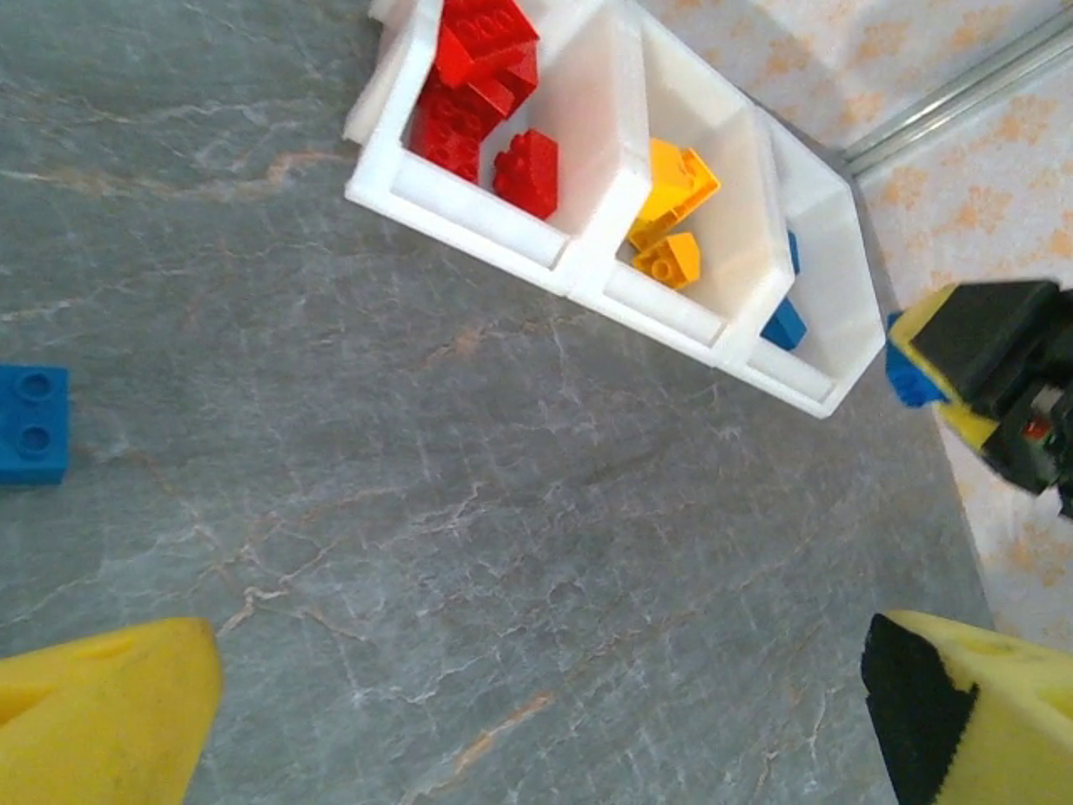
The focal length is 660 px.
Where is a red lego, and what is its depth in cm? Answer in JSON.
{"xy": [527, 168], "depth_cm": 34.6}
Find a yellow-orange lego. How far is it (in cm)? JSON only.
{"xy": [673, 260], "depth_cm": 40.7}
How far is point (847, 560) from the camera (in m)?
0.476
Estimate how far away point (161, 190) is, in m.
0.255
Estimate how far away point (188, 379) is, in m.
0.238
